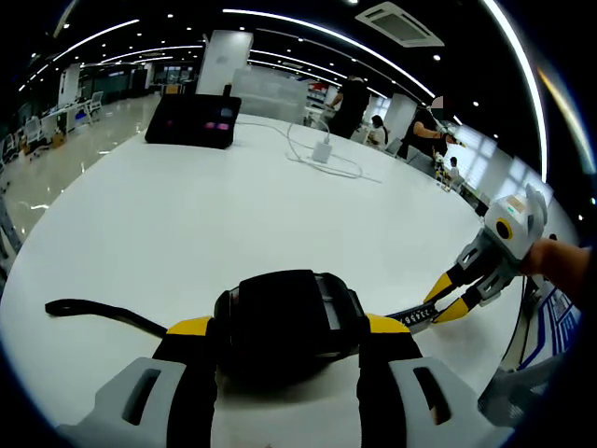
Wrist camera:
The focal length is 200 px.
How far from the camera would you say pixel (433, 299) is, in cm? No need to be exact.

20 cm.

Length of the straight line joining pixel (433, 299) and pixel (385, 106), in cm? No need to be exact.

695 cm.

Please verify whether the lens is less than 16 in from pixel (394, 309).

Yep.

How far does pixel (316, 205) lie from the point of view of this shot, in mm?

327 mm.

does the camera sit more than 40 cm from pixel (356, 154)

Yep.

